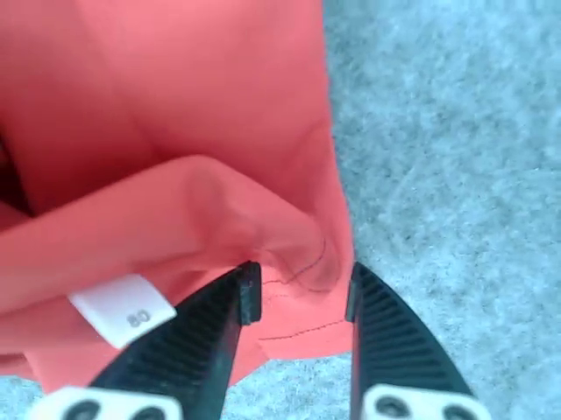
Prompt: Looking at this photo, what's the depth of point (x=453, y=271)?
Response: 154 millimetres.

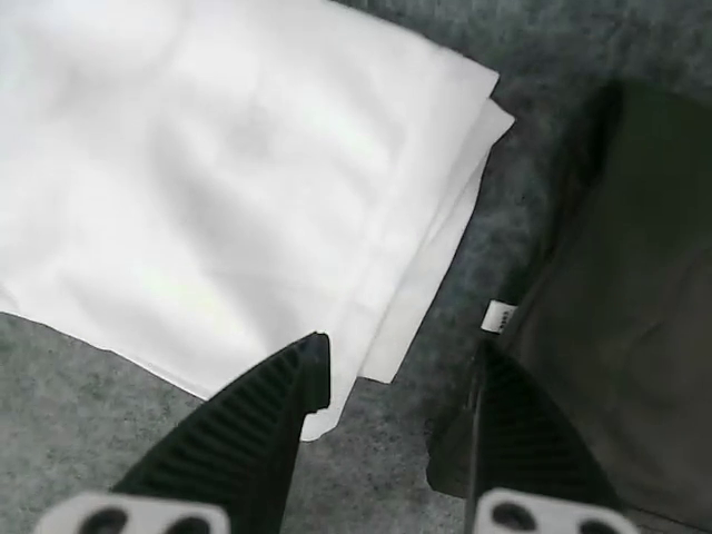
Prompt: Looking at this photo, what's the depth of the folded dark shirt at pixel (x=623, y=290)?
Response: 168 millimetres.

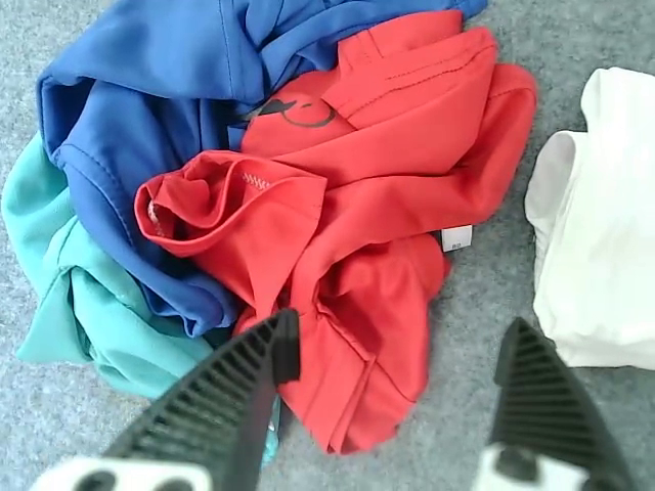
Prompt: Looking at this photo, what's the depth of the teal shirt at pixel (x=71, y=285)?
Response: 188 millimetres.

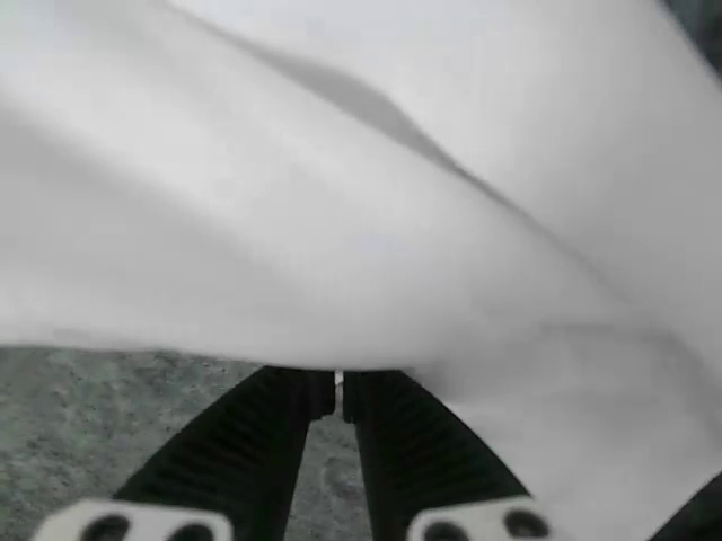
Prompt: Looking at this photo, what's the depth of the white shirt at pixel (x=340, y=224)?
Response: 105 millimetres.

